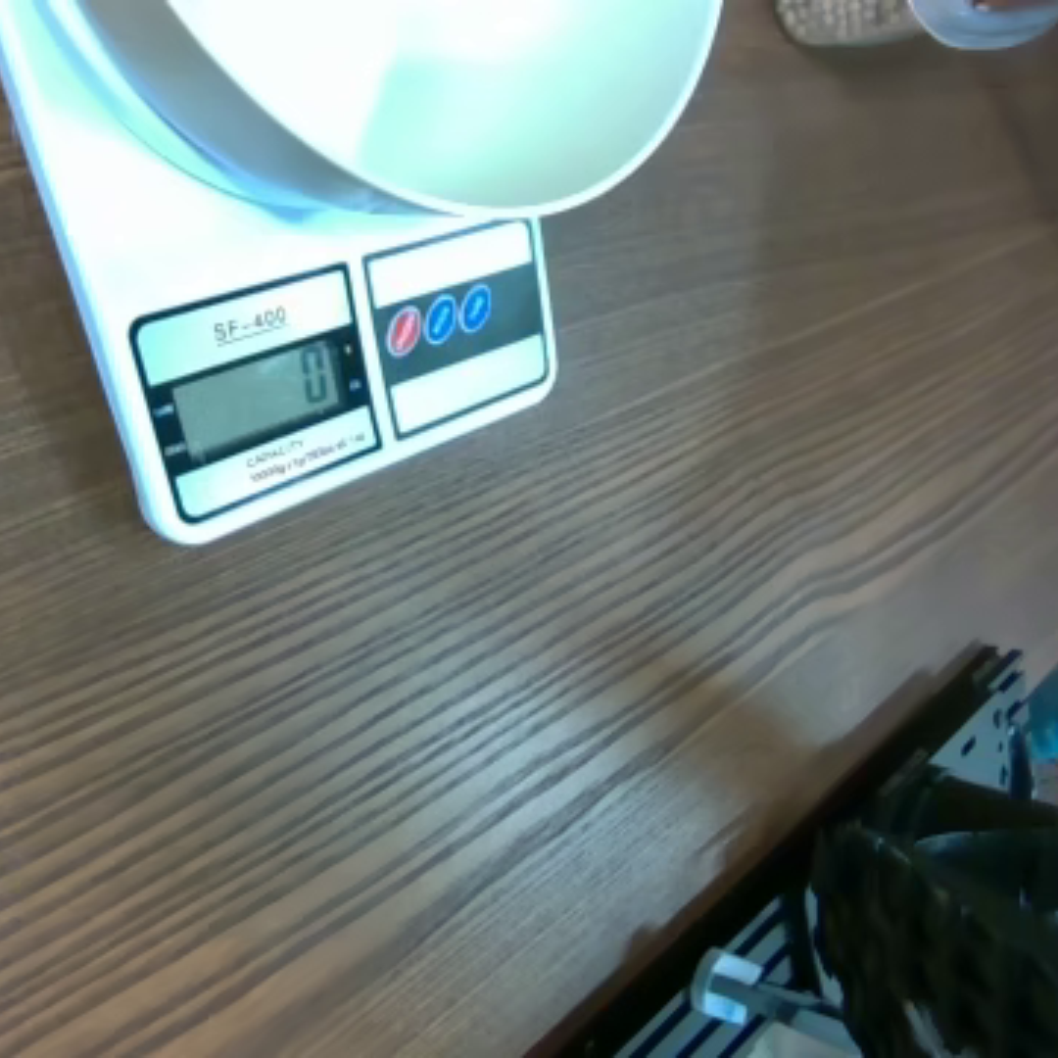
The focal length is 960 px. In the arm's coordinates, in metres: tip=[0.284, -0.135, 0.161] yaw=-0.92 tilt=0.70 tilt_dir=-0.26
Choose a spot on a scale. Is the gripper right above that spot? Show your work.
Scale: at (336, 371)
Spot straight below the gripper: (11, 629)
Error right in the picture: about 0.085 m
Error up in the picture: about 0.070 m
Picture right, in the arm's axes = (cos(yaw), sin(yaw)) = (cos(-0.92), sin(-0.92)) = (0.606, -0.796)
Picture up, in the arm's axes = (-sin(yaw), cos(yaw)) = (0.796, 0.606)
Move = error right * picture right + error up * picture up = 0.085 * (0.606, -0.796) + 0.070 * (0.796, 0.606) = (0.107, -0.025) m
Target = tip + move = (0.284, -0.135) + (0.107, -0.025) = (0.391, -0.160) m
Length of the move = sqrt(0.107^2 + (-0.025)^2) = 0.110 m
Lined up (within 0.02 m)? 0.110 >= 0.02, so no
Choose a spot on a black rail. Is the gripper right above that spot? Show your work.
Black rail: at (750, 886)
Spot straight below the gripper: (11, 629)
Error right in the picture: about 0.321 m
Error up in the picture: about -0.144 m
Picture right, in the arm's axes = (cos(yaw), sin(yaw)) = (cos(-0.92), sin(-0.92)) = (0.606, -0.796)
Picture up, in the arm's axes = (-sin(yaw), cos(yaw)) = (0.796, 0.606)
Move = error right * picture right + error up * picture up = 0.321 * (0.606, -0.796) + (-0.144) * (0.796, 0.606) = (0.080, -0.343) m
Target = tip + move = (0.284, -0.135) + (0.080, -0.343) = (0.364, -0.478) m
Length of the move = sqrt(0.080^2 + (-0.343)^2) = 0.352 m
Lined up (within 0.02 m)? 0.352 >= 0.02, so no
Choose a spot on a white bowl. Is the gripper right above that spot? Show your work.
White bowl: at (398, 86)
Spot straight below the gripper: (11, 629)
Error right in the picture: about 0.100 m
Error up in the picture: about 0.151 m
Picture right, in the arm's axes = (cos(yaw), sin(yaw)) = (cos(-0.92), sin(-0.92)) = (0.606, -0.796)
Picture up, in the arm's axes = (-sin(yaw), cos(yaw)) = (0.796, 0.606)
Move = error right * picture right + error up * picture up = 0.100 * (0.606, -0.796) + 0.151 * (0.796, 0.606) = (0.181, 0.012) m
Target = tip + move = (0.284, -0.135) + (0.181, 0.012) = (0.465, -0.123) m
Length of the move = sqrt(0.181^2 + 0.012^2) = 0.181 m
Lined up (within 0.02 m)? 0.181 >= 0.02, so no
